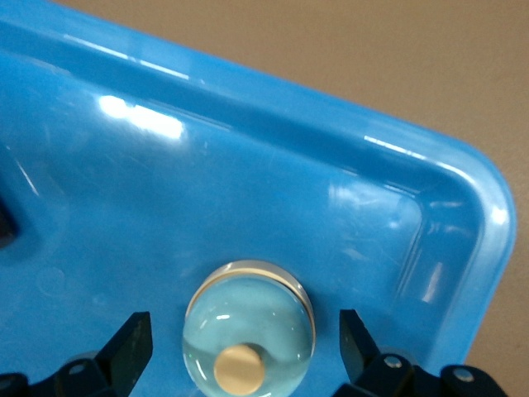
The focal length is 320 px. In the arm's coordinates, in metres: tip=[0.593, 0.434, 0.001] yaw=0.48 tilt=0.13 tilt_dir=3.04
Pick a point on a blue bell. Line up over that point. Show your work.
Blue bell: pixel (249, 327)
Spot straight below the gripper: (245, 316)
Error right in the image ~ 0.008 m
Error up in the image ~ 0.011 m, after correcting for the viewing angle (in raw pixels, the point is below the landing spot)
Image right, in the arm's axes = (cos(yaw), sin(yaw)) = (cos(0.48), sin(0.48)) = (0.887, 0.462)
Image up, in the arm's axes = (-sin(yaw), cos(yaw)) = (-0.462, 0.887)
Move = error right * image right + error up * image up = 0.008 * (0.887, 0.462) + 0.011 * (-0.462, 0.887) = (0.002, 0.013) m
New position = tip + move = (0.593, 0.434) + (0.002, 0.013) = (0.595, 0.447) m
Length of the move = sqrt(0.002**2 + 0.013**2) = 0.013 m
Lined up before moving (within 0.02 m)? 0.013 < 0.02, so yes
